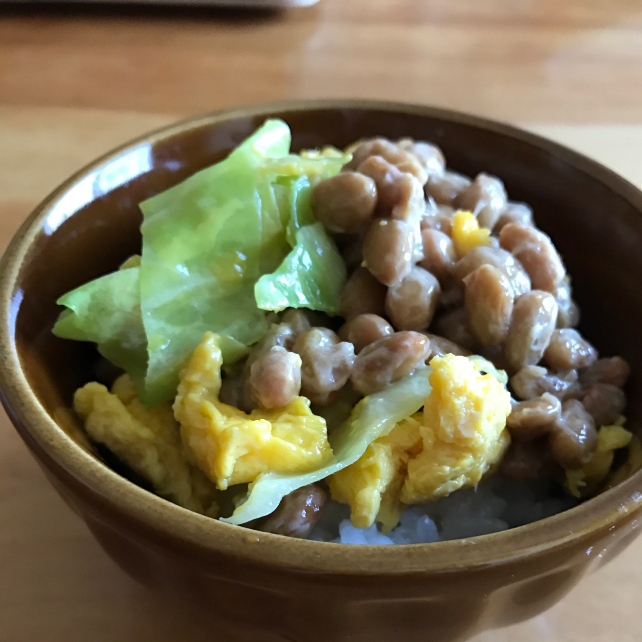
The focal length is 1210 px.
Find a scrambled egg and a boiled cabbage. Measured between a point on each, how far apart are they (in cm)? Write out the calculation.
Scrambled egg: at (431, 446), depth ~ 17.9 cm
Boiled cabbage: at (349, 439), depth ~ 18.1 cm
Offset in the image plane ~ 1.2 cm
Depth offset = 18.1 - 17.9 = 0.2 cm
Distance = sqrt(offset in the image plane**2 + depth offset**2) = sqrt(1.2**2 + 0.2**2) = 1.2 cm
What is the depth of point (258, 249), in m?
0.20
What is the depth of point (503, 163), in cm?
22.3
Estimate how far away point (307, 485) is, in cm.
17.9
